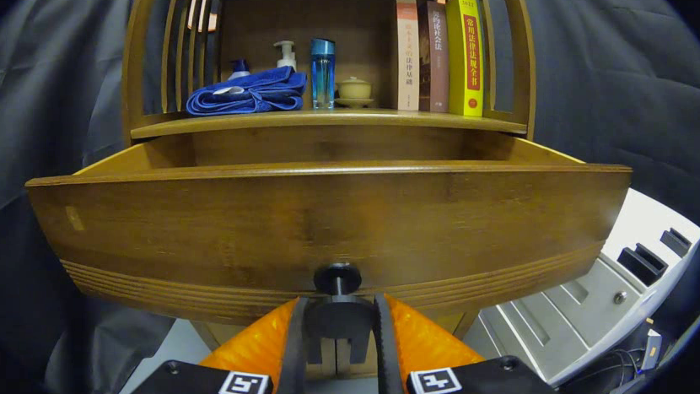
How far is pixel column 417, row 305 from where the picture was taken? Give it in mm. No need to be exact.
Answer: 168
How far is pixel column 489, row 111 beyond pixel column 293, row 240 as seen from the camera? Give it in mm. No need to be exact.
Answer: 263
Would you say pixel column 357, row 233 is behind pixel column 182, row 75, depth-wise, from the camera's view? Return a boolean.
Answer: False
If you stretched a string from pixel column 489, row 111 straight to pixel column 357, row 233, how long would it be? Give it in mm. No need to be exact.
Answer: 397
